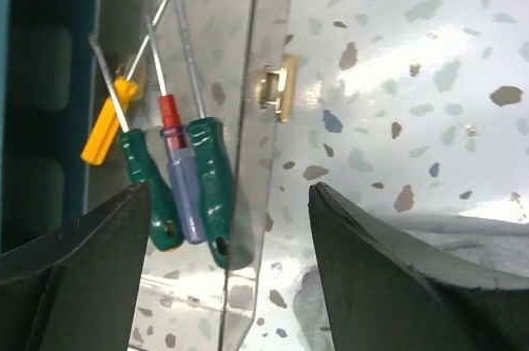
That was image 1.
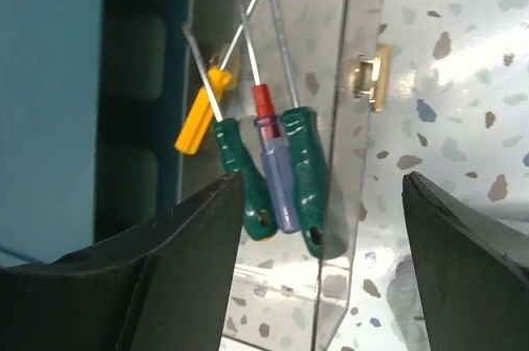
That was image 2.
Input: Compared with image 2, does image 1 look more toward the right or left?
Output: right
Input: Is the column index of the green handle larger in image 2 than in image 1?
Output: yes
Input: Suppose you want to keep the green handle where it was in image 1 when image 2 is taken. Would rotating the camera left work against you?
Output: yes
